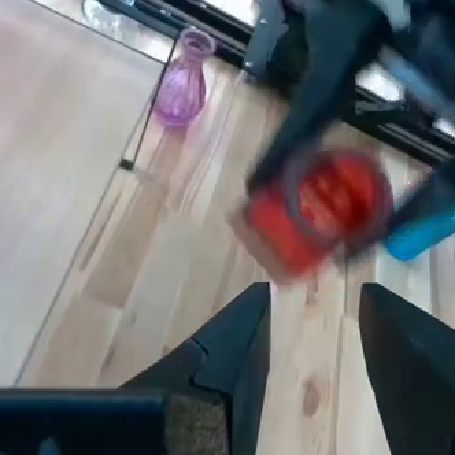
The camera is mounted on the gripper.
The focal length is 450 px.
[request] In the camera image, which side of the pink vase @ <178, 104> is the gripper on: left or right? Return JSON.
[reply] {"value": "right"}
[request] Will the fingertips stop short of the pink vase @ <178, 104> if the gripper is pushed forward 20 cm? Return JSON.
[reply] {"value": true}
